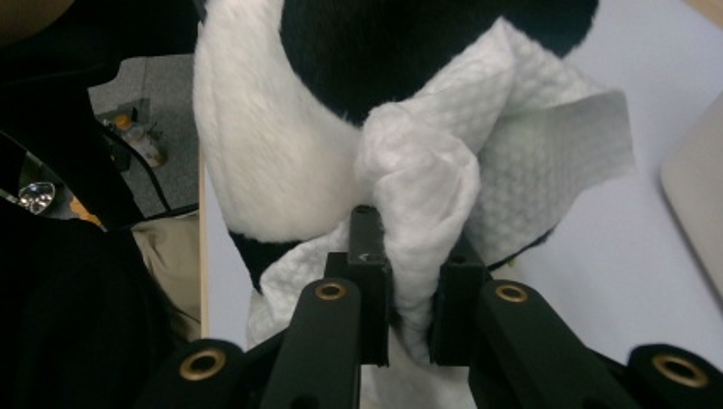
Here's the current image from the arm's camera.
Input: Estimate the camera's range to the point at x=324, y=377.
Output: 0.051 metres
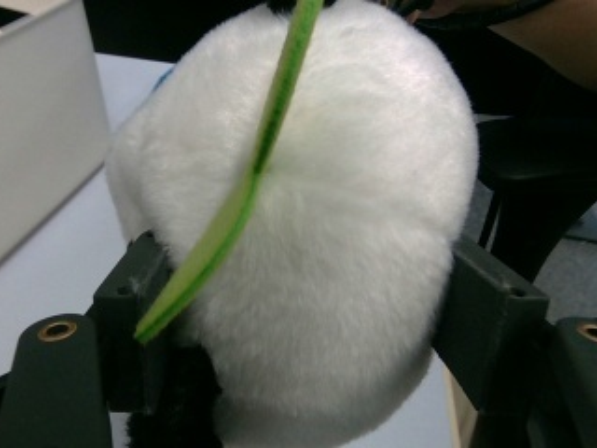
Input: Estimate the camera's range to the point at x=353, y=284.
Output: 0.081 metres
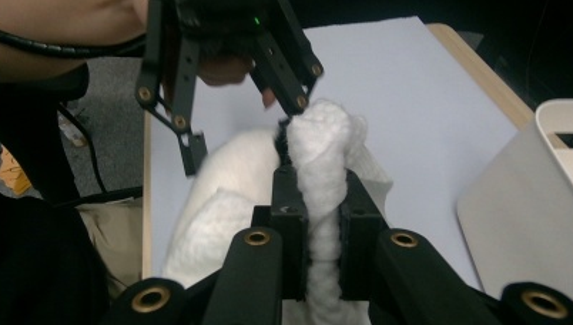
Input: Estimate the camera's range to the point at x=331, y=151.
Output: 0.087 metres
